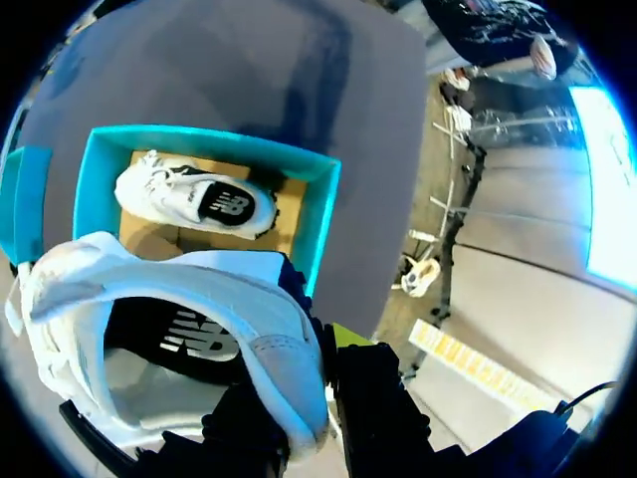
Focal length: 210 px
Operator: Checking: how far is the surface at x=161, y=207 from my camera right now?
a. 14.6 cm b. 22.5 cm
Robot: b
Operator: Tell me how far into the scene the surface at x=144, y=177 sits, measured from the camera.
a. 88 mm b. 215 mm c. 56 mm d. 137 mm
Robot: b
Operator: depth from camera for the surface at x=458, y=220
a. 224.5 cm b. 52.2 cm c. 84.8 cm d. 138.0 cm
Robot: d
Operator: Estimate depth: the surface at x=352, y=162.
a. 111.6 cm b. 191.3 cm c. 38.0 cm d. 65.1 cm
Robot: c
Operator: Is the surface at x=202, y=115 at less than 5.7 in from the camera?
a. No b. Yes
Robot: a
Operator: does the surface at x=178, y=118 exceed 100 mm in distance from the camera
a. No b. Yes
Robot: b
